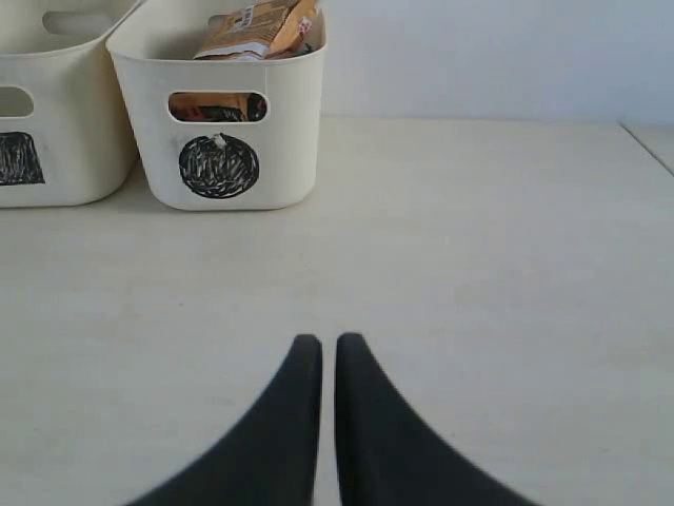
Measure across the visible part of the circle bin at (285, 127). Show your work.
Actual size ≈ 15.8 cm
Edge pixels: (126, 105), (320, 105)
Size in pixels = 320 - 126 = 194 px
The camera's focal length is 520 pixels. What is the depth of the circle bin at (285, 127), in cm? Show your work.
Distance = focal length * actual size / size in pixels = 520 * 15.8 / 194 = 42.4 cm
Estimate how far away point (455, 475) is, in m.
0.065
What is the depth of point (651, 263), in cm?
43.9
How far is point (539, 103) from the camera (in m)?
0.659
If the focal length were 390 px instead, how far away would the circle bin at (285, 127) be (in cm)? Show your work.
Distance = focal length * actual size / size in pixels = 390 * 15.8 / 194 = 31.8 cm
